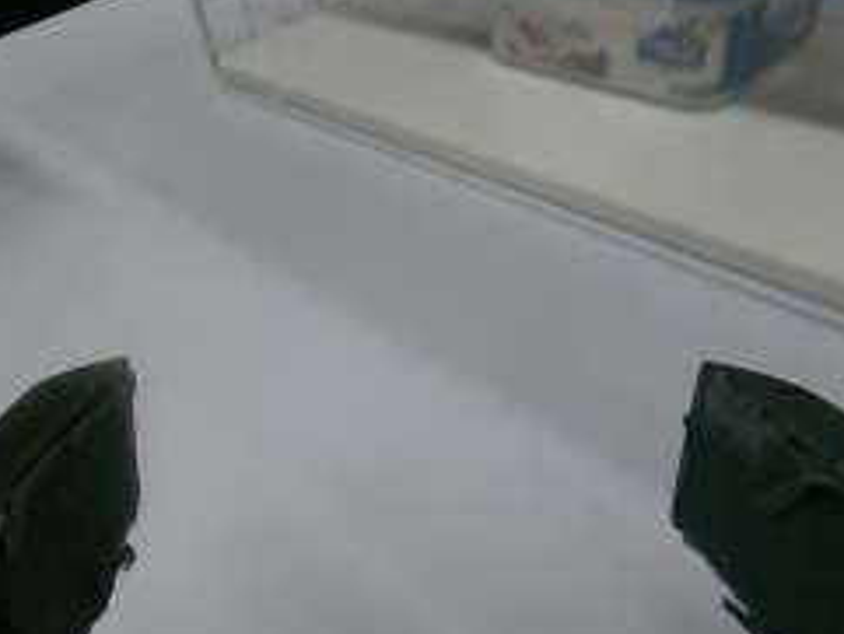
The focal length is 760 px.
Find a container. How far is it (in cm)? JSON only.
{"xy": [663, 29], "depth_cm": 27.1}
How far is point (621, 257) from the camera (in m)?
0.258
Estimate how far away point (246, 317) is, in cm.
27.2
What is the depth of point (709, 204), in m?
0.247
